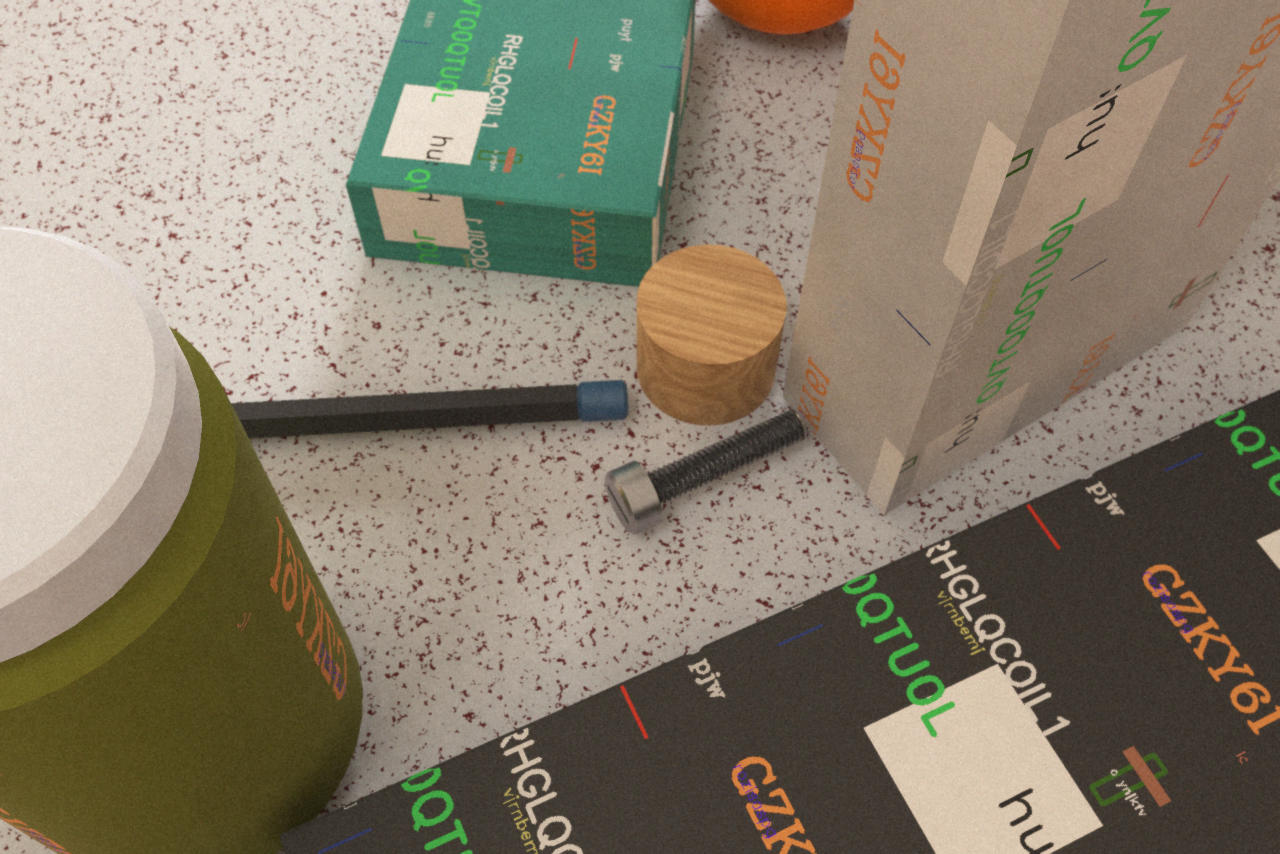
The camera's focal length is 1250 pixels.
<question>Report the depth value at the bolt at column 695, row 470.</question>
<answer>Around 27.8 cm</answer>
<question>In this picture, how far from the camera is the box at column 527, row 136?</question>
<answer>Around 30.7 cm</answer>
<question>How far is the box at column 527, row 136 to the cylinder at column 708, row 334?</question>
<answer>Around 7.2 cm</answer>
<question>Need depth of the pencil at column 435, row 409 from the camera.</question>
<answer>Around 28.8 cm</answer>
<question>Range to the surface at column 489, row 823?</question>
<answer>Around 22.1 cm</answer>
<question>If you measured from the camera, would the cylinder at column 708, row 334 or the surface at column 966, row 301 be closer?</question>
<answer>The surface at column 966, row 301</answer>
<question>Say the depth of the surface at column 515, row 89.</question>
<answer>Around 31.5 cm</answer>
